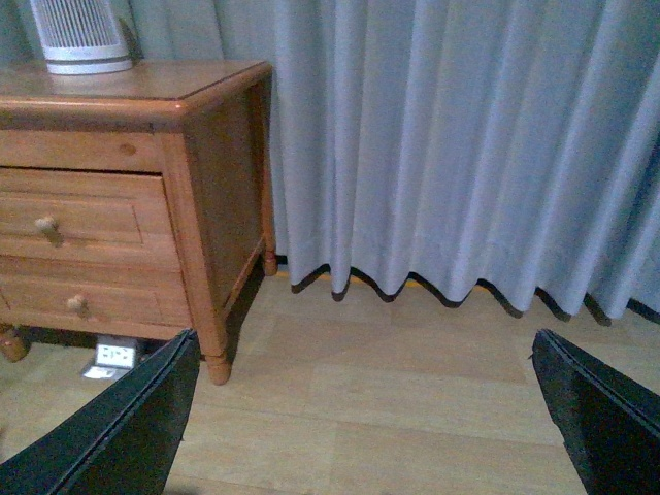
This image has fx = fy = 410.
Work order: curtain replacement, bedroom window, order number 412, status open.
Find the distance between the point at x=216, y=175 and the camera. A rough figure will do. about 23 in
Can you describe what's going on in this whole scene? A brown wooden piece of furniture with drawer fronts stands on the left, with a white ribbed object on top and a small pale item on the floor under its edge. A pale blue-grey curtain hangs across the back, leaving a wide stretch of bare floor in front. Two dark gripper fingers reach in from the lower left and right.
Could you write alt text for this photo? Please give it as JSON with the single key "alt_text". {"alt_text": "A wooden cabinet with round knobs stands beside a long pale blue-grey curtain, with dark gripper fingers at the lower edges of the view."}
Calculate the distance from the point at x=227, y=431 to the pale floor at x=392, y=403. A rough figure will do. about 11 in
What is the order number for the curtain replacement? The order number for the curtain replacement is 412.
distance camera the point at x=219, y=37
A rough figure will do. about 30 in
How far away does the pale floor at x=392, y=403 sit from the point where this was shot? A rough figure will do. about 29 in
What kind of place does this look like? A room inside a home
